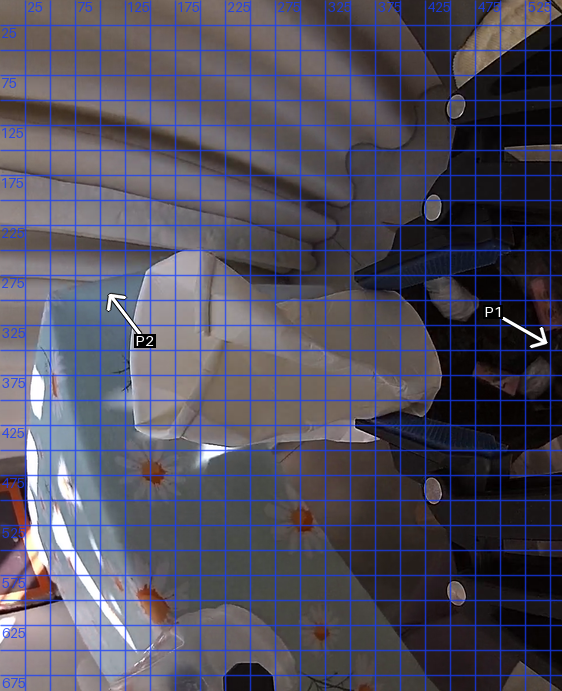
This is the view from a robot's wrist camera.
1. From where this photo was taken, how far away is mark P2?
33.5 centimeters.
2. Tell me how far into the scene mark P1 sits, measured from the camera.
34.9 centimeters.
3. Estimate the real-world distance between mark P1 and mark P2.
50.1 centimeters.
